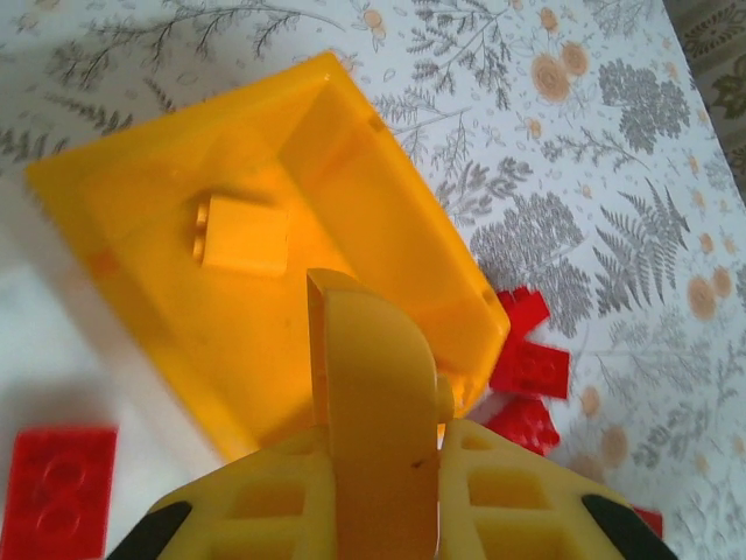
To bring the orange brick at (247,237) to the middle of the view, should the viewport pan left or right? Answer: Left
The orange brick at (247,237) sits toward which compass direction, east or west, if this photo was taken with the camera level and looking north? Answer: West
